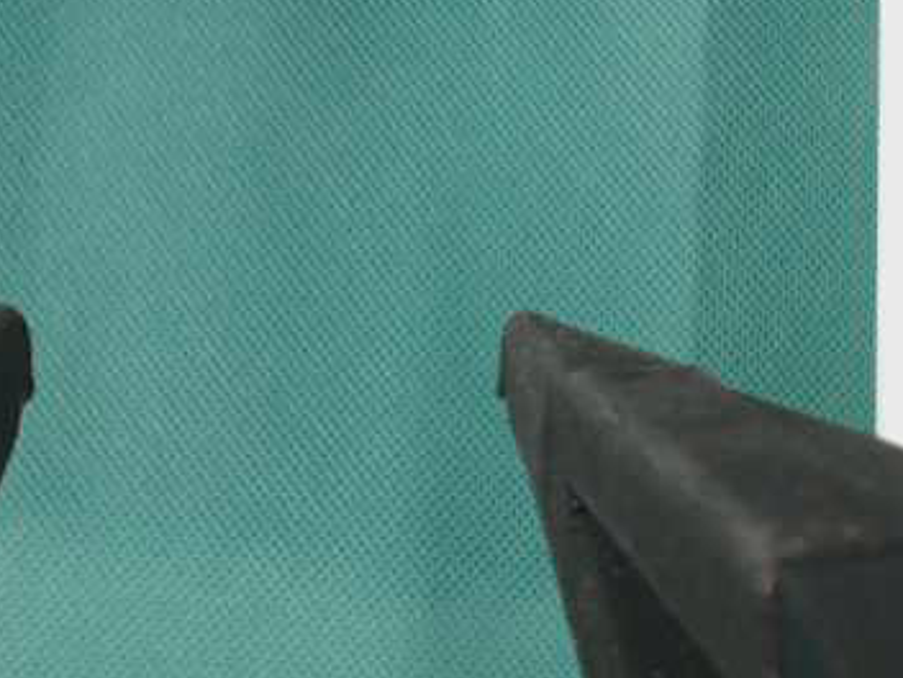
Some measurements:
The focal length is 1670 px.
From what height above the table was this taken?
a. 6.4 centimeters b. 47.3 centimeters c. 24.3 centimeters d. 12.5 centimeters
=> c. 24.3 centimeters
